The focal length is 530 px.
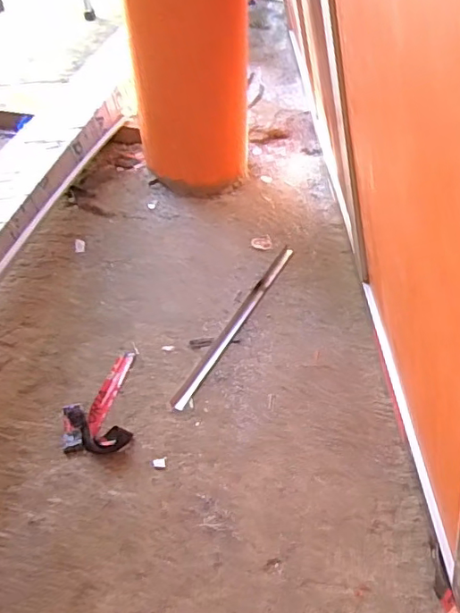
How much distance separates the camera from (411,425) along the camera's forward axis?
0.78m

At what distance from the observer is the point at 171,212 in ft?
4.54

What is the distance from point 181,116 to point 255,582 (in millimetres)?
1030

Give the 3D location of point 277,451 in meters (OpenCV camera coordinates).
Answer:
(0.080, 0.245, 0.853)

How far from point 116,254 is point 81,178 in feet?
1.05

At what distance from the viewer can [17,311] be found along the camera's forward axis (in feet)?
3.72

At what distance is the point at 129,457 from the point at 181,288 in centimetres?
42.9

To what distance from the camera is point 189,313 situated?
1111 millimetres

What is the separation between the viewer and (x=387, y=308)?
858mm

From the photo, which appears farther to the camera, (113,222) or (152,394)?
(113,222)

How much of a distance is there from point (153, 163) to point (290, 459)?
2.886 feet

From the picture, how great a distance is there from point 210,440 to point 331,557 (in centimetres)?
27.7

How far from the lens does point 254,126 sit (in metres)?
1.66

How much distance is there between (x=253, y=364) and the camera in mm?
1008

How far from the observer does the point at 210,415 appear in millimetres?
914

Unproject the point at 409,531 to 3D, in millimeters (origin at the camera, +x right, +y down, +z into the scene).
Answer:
(273, 343, 741)

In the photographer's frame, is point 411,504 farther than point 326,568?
Yes

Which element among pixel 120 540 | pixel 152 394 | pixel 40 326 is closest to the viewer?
pixel 120 540

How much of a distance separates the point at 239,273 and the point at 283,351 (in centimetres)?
25.3

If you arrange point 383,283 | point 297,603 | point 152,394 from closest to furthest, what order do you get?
1. point 297,603
2. point 383,283
3. point 152,394

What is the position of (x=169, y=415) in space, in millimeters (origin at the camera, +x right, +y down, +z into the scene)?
(-103, 194, 922)

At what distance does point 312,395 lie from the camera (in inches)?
37.03

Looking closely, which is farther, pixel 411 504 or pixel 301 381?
pixel 301 381
